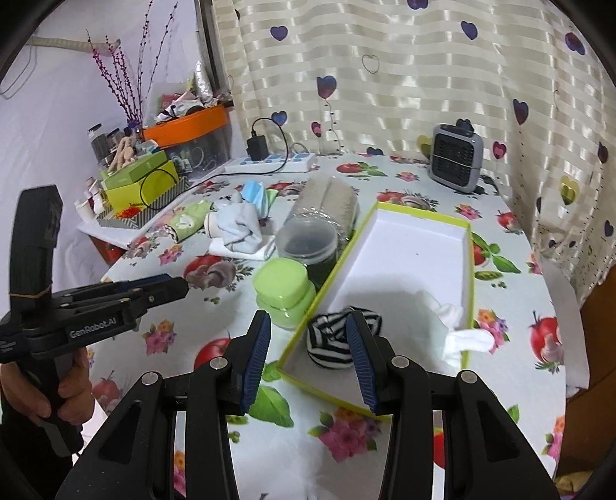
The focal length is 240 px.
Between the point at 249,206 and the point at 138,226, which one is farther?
the point at 138,226

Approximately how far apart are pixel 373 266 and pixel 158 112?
0.801 meters

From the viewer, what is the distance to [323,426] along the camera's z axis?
163 millimetres

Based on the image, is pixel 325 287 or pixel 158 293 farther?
pixel 325 287

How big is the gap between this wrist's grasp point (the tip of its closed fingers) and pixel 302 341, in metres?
0.091

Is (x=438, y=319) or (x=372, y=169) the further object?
(x=372, y=169)

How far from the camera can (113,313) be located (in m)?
0.102

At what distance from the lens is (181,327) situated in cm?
25.9

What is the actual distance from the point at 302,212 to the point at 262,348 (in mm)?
218

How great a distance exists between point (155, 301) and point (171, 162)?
0.616 metres

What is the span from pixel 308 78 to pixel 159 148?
0.519 metres

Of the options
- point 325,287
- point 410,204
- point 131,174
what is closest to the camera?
point 325,287

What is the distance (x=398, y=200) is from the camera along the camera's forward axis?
40.5 centimetres

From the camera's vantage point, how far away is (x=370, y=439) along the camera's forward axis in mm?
147

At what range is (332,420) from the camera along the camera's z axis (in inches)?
6.55

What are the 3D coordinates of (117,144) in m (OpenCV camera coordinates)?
(-0.909, -0.545, 0.763)

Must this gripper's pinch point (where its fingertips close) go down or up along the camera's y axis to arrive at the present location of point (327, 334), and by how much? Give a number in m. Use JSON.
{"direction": "down", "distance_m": 0.032}

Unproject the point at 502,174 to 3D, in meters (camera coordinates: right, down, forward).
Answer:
(0.534, -0.228, 0.448)

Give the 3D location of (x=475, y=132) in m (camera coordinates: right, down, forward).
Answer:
(0.429, -0.319, 0.422)

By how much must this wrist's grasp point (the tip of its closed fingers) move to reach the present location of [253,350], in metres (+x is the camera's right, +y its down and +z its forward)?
(-0.022, 0.000, -0.042)

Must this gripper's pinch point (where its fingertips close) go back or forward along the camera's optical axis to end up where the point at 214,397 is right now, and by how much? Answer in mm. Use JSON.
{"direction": "back", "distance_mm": 70}

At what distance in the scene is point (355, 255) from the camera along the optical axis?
0.299 meters

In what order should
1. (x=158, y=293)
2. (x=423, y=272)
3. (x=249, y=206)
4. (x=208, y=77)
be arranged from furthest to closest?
(x=208, y=77)
(x=249, y=206)
(x=423, y=272)
(x=158, y=293)

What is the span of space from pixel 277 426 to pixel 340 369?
0.079 metres

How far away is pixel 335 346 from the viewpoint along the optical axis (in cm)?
19.8

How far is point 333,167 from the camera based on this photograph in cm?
56.4

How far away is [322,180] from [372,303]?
7.88 inches
